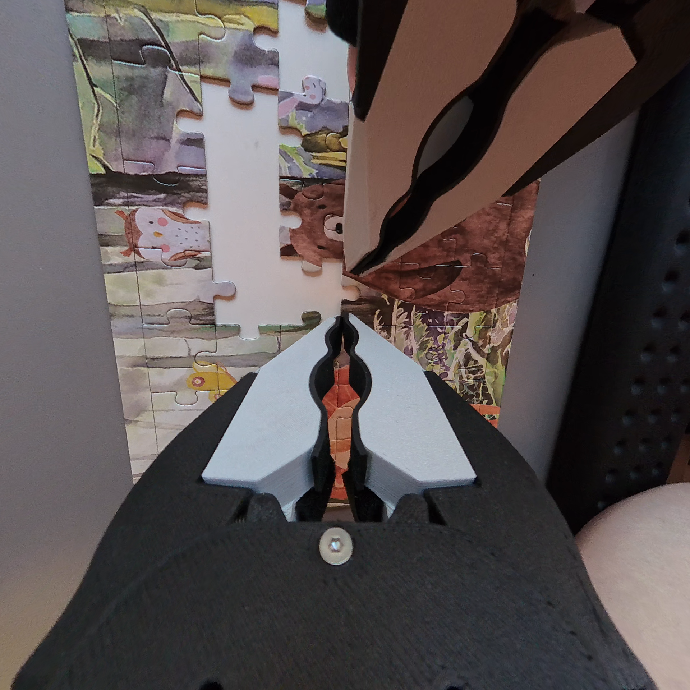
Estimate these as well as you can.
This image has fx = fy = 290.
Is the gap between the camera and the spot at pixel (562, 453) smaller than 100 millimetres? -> no
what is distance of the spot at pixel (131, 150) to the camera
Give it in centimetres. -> ~11.9 centimetres
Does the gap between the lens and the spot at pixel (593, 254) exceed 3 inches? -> yes
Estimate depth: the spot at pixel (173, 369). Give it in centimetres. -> ~14.2 centimetres
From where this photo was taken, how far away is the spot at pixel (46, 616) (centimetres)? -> ~15.8 centimetres
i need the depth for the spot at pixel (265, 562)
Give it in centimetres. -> ~4.8 centimetres
